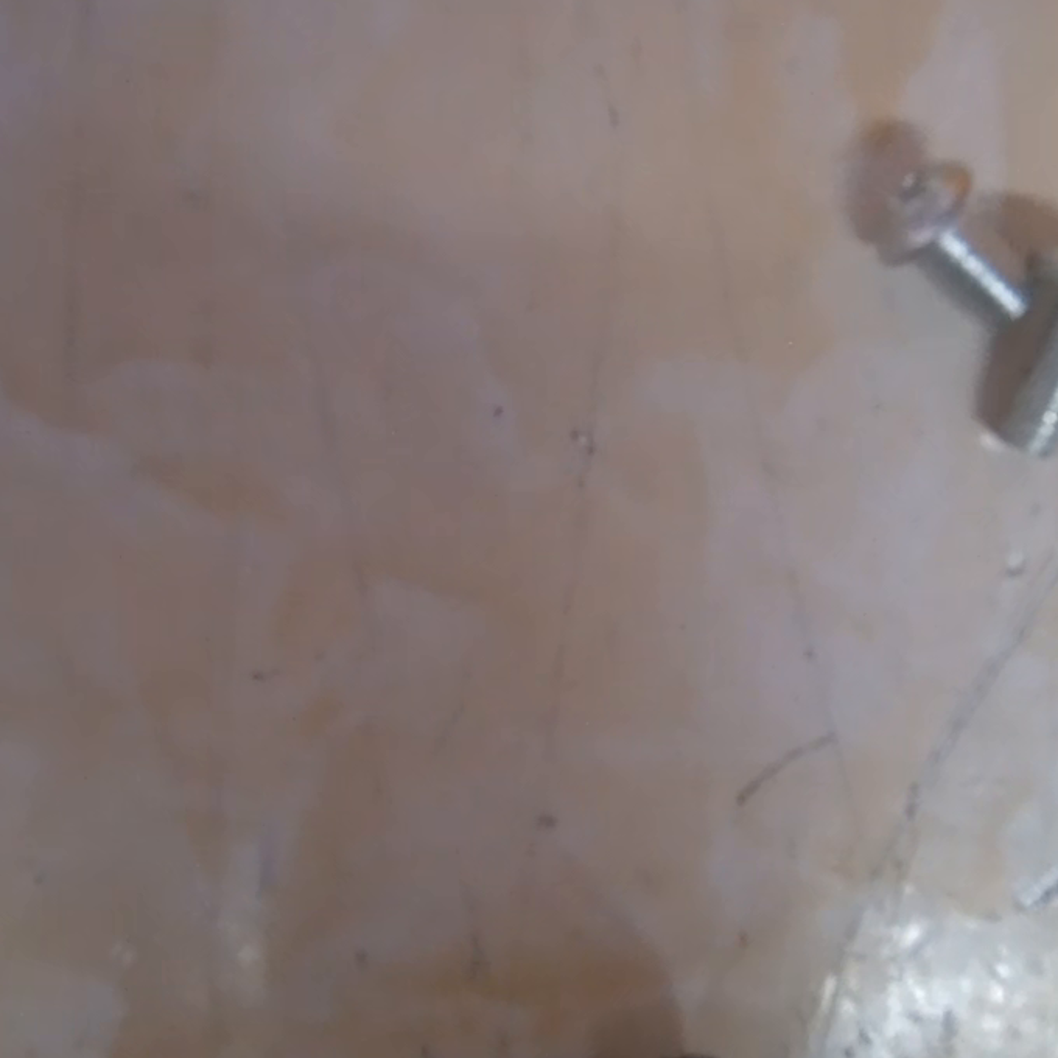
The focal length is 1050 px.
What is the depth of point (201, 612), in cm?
9.1
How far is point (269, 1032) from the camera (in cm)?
9.6
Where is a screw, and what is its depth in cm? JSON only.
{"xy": [937, 189], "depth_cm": 8.8}
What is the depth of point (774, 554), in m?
0.09
